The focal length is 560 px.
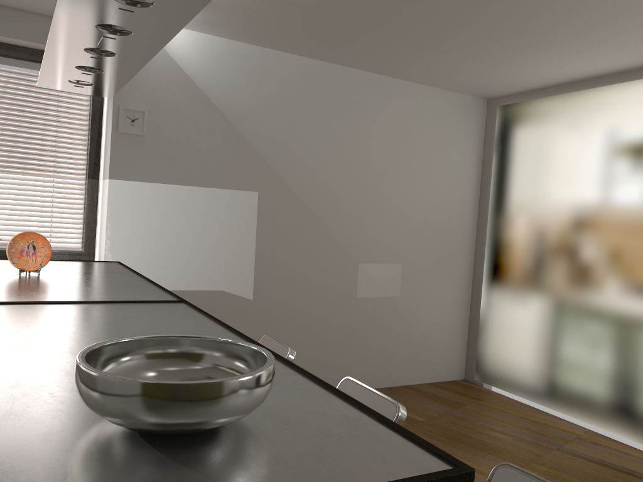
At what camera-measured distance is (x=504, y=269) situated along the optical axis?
16.7 ft

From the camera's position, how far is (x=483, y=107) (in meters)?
5.39

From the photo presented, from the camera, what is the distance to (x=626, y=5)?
3025 millimetres

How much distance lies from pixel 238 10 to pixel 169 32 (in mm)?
2079

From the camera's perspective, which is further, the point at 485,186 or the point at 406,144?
the point at 485,186

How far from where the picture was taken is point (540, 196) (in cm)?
479

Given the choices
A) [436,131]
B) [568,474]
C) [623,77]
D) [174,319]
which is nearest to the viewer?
[174,319]

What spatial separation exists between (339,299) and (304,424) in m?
3.82

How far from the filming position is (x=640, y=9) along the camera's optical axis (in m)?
3.06

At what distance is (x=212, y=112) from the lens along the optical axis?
4.09 metres

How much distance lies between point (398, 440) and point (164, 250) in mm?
3355

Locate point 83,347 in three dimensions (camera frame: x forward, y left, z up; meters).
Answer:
(1.31, 0.56, -0.25)

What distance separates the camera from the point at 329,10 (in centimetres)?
341

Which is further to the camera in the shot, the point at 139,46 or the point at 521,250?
the point at 521,250

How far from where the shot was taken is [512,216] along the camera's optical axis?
505 cm

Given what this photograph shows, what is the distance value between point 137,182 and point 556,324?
347 cm

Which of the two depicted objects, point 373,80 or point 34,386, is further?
point 373,80

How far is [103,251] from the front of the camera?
3.81 m

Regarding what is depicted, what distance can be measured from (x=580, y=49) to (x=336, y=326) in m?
2.78

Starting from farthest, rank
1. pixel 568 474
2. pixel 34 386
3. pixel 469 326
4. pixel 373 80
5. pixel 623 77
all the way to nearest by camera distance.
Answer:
pixel 469 326 → pixel 373 80 → pixel 623 77 → pixel 568 474 → pixel 34 386

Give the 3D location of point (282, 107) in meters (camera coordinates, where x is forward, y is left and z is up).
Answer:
(4.36, 0.30, 1.05)

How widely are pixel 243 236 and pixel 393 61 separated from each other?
71.0 inches

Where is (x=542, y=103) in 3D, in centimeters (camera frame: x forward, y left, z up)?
(481, -191, 119)
